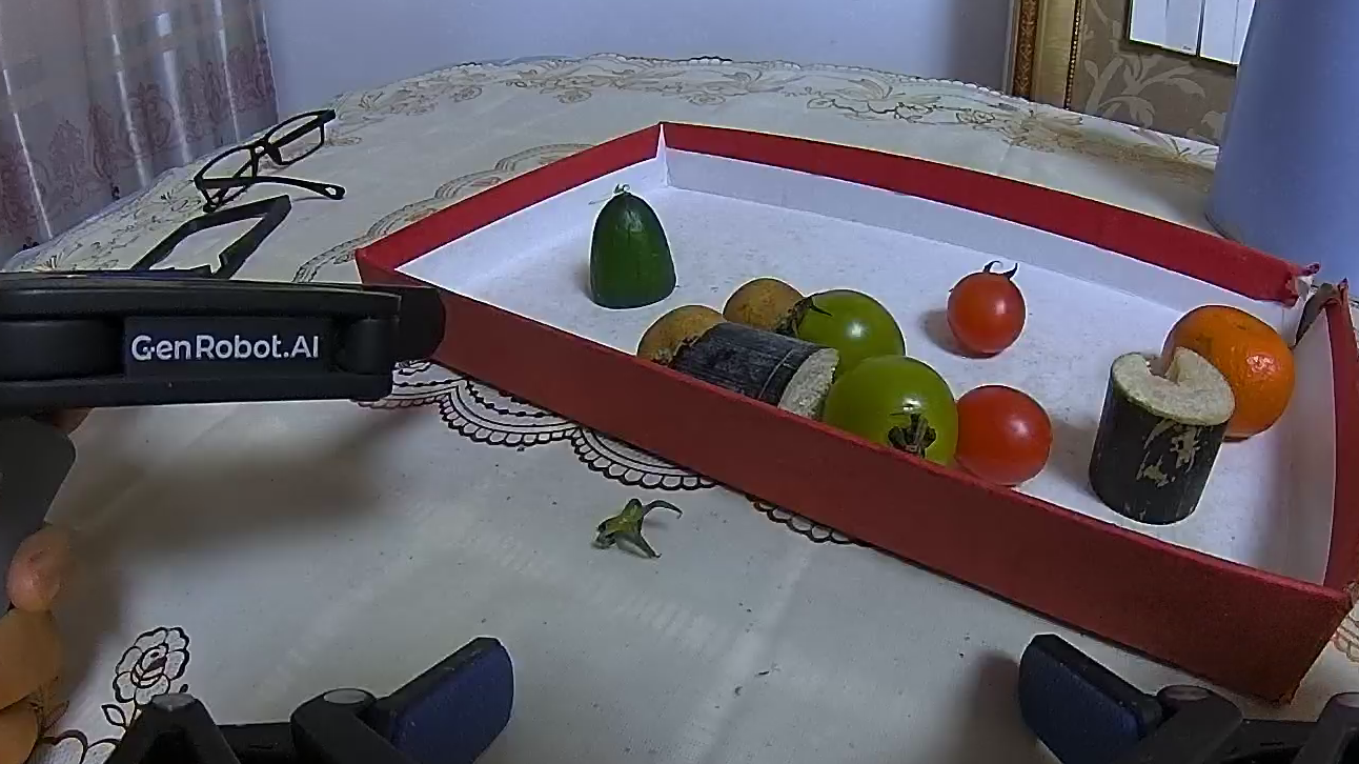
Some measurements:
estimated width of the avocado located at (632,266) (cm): 3
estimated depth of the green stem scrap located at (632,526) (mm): 190
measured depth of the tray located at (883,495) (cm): 17
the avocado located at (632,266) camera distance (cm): 27
